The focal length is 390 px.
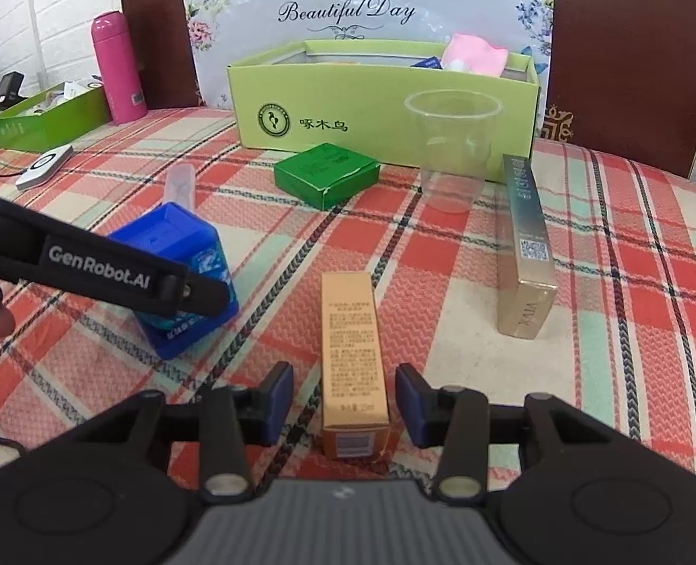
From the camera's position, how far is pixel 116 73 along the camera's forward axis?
0.492 m

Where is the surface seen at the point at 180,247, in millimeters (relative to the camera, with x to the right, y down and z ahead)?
(-76, -16, 170)

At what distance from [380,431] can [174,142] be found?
0.416 metres

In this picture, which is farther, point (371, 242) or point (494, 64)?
point (494, 64)

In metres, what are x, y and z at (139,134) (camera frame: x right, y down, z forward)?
(-0.286, -0.202, 0.466)

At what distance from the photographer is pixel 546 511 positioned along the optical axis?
0.156 feet

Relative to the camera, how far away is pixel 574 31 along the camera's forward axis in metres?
0.311

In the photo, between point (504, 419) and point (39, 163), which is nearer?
point (504, 419)

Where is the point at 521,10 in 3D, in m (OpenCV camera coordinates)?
(0.187, -0.288, 0.322)

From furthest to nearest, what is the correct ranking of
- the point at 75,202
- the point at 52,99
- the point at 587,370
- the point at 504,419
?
the point at 52,99 → the point at 75,202 → the point at 587,370 → the point at 504,419

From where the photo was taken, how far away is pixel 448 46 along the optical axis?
37.1cm

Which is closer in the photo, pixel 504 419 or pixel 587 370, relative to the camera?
pixel 504 419

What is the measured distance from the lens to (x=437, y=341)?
0.645 ft

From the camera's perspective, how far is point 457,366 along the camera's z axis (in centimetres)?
18.5

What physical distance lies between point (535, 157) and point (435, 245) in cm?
18.5

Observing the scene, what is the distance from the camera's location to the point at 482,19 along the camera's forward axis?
34.4 centimetres

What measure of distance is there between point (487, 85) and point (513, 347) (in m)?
0.189

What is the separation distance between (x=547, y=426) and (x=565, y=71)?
1.394 feet

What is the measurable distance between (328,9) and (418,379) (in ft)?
1.485

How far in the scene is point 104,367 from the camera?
0.185 meters

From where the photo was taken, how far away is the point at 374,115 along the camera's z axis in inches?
12.13

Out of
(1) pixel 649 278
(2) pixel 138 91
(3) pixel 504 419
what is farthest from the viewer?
(2) pixel 138 91

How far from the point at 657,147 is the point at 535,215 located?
0.309 metres
